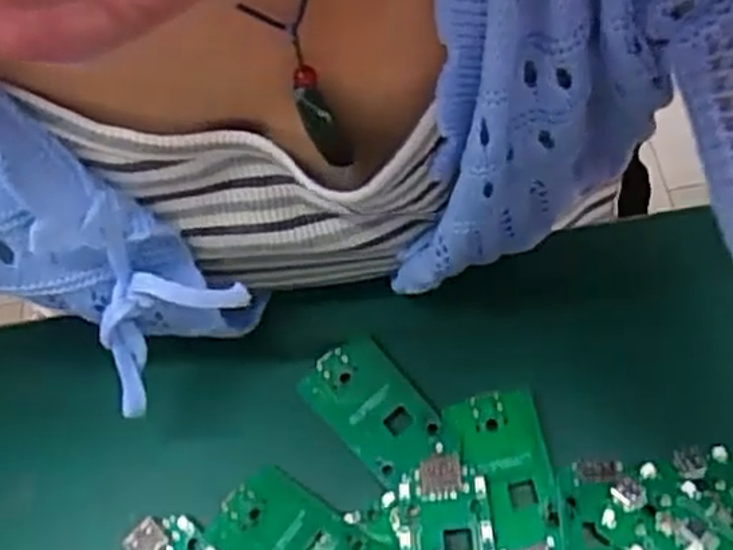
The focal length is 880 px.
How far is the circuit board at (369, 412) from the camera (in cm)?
31.1
